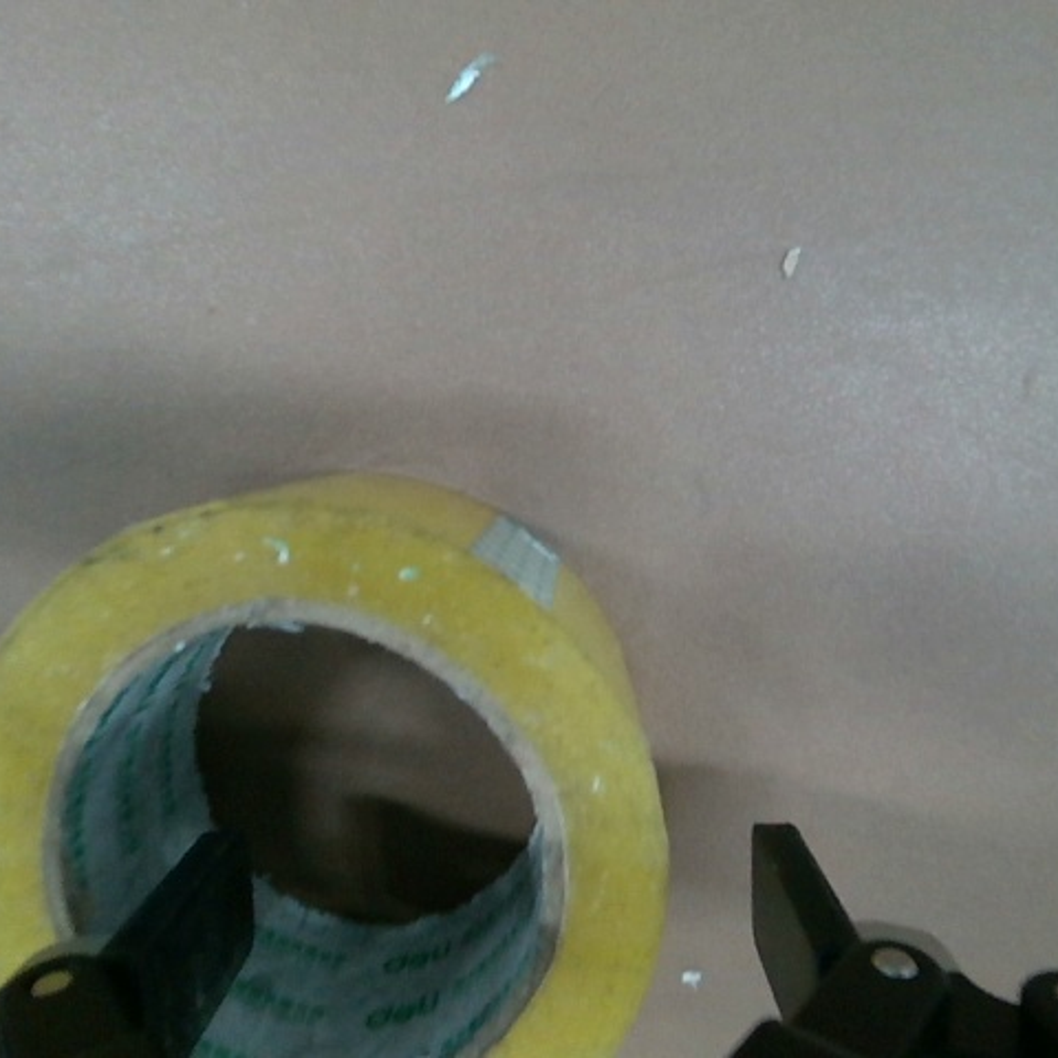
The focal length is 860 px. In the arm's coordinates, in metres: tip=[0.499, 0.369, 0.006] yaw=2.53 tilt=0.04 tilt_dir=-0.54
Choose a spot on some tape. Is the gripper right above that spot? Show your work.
Tape: at (71, 783)
Where the gripper would land: (505, 830)
Gap right in the picture: about -0.061 m
Gap up in the picture: about 0.027 m
Picture right, in the arm's axes = (cos(yaw), sin(yaw)) = (cos(2.53), sin(2.53)) = (-0.819, 0.574)
Picture up, in the arm's axes = (-sin(yaw), cos(yaw)) = (-0.574, -0.819)
Move = gap right * picture right + gap up * picture up = -0.061 * (-0.819, 0.574) + 0.027 * (-0.574, -0.819) = (0.034, -0.057) m
New position = tip + move = (0.499, 0.369) + (0.034, -0.057) = (0.533, 0.312) m
Length of the move = sqrt(0.034^2 + (-0.057)^2) = 0.066 m
Lined up (within 0.02 m)? 0.066 >= 0.02, so no
